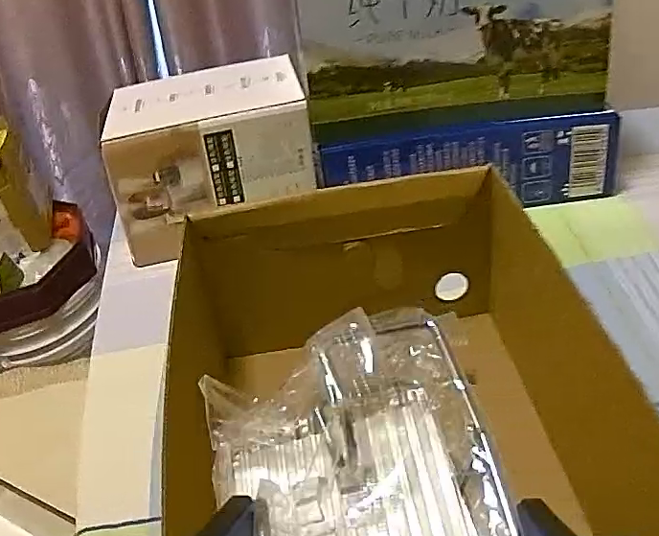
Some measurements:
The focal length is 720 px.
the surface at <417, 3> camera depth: 547 millimeters
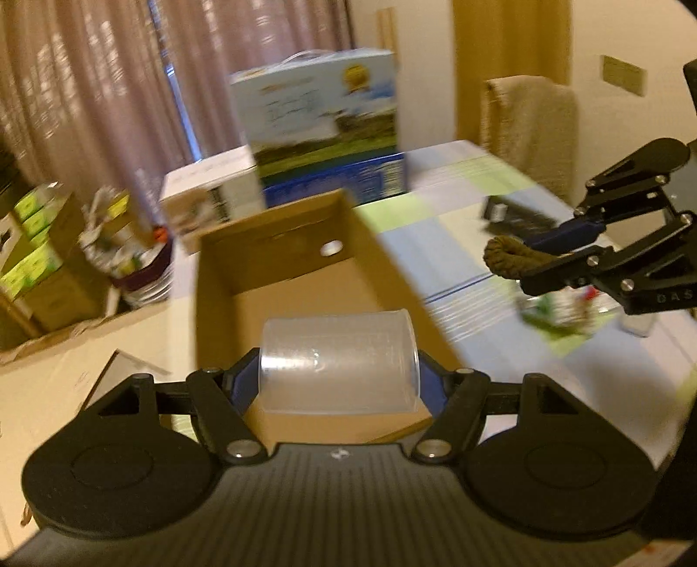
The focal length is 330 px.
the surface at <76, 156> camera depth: 1138 millimeters
